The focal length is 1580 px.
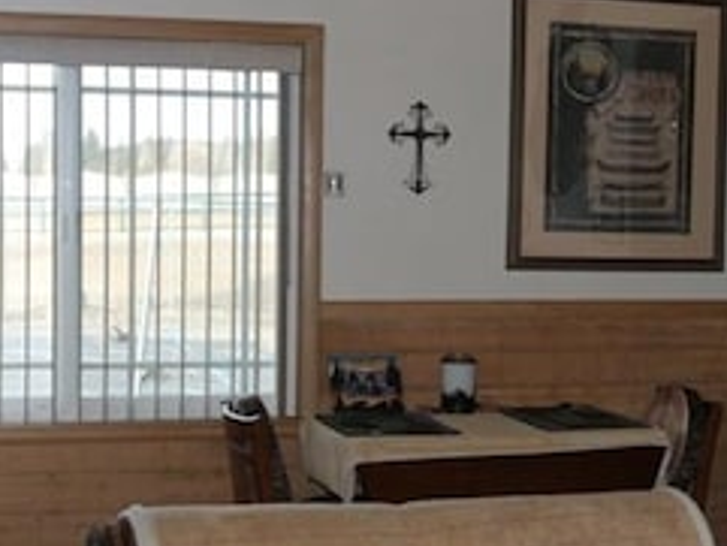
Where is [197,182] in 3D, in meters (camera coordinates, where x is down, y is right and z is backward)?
(-0.29, -0.53, -5.08)

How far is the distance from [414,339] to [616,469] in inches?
33.5

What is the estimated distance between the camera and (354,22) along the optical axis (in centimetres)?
510

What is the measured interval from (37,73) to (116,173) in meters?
0.39

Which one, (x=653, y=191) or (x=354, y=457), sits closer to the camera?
(x=354, y=457)

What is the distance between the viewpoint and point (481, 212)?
525 centimetres

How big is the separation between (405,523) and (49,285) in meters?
2.01

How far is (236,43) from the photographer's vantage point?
499 centimetres

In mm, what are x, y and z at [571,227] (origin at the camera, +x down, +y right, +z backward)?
(-153, 705, -5342)

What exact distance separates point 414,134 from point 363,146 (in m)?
0.18

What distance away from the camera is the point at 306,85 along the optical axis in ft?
16.6

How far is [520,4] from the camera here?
5.25m

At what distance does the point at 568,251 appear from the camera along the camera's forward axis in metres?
5.34

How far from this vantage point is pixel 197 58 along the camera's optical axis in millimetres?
4973

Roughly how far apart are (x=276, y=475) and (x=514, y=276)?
138 cm

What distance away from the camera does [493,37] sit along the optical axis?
5232mm

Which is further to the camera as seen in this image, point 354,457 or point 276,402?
point 276,402

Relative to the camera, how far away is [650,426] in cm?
485

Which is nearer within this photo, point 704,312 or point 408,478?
point 408,478

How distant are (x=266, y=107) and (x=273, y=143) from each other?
118mm

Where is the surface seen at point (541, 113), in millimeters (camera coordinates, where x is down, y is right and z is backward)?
(-536, 597, -5290)
